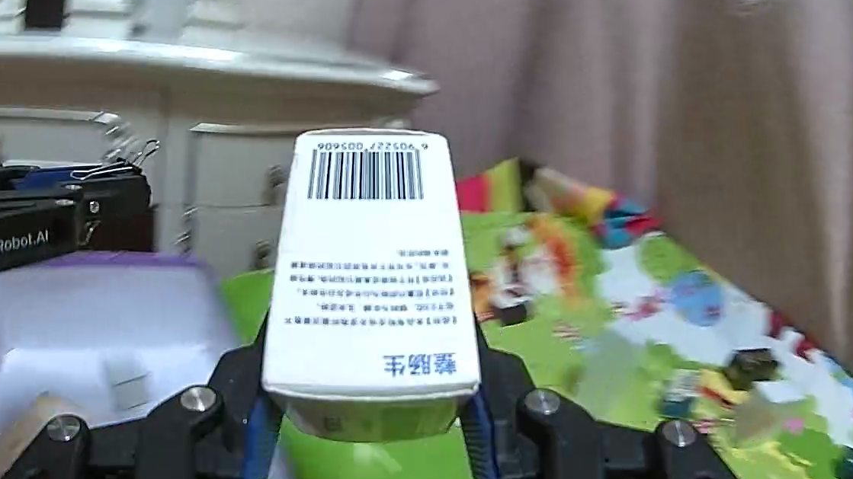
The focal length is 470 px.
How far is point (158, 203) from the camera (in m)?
0.544
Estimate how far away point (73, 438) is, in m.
0.062
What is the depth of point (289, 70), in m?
0.514
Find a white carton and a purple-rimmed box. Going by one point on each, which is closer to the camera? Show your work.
White carton: at (372, 355), depth ≈ 8.3 cm
Purple-rimmed box: at (50, 327), depth ≈ 38.6 cm
Compare the depths: 8.3 < 38.6
Answer: white carton
